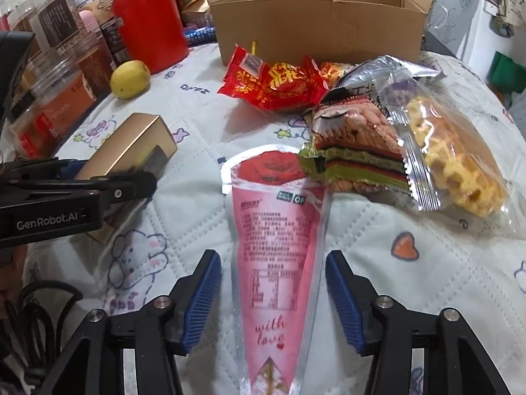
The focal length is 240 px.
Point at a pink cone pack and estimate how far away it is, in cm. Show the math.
Location: (274, 229)
Opposite edges: (232, 283), (320, 276)
Span in pixels = √((320 − 232)² + (283 − 276)²) = 88 px
Physical span ≈ 4.5 cm
Depth = focal length × physical span ÷ span in pixels = 240 × 4.5 ÷ 88 = 12.3 cm
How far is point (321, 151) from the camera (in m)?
0.117
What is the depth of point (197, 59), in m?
0.314
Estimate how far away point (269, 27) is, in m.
0.211
